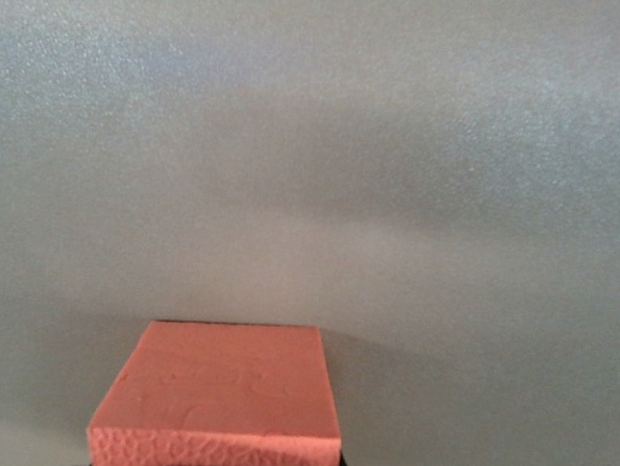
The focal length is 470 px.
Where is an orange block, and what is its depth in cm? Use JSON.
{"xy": [212, 434], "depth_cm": 10.8}
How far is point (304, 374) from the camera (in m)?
0.133
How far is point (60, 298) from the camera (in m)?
0.169
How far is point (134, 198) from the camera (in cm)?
15.4
